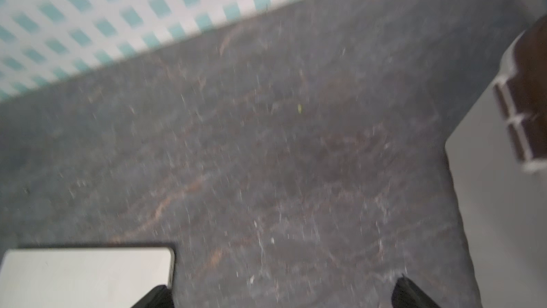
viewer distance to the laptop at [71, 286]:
12.9in.
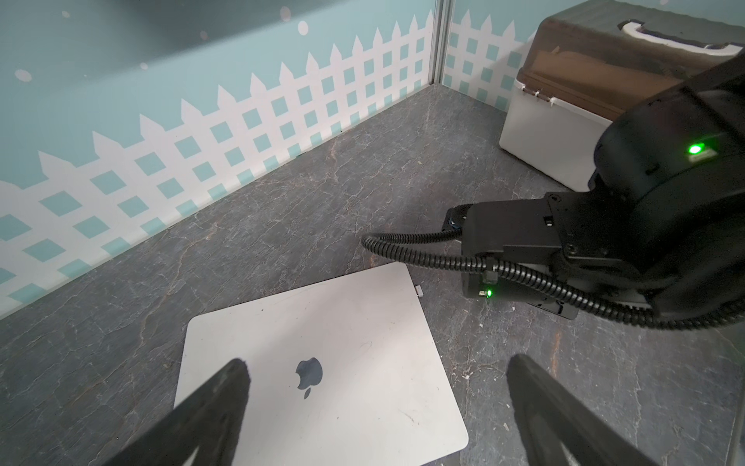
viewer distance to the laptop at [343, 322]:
13.6in.
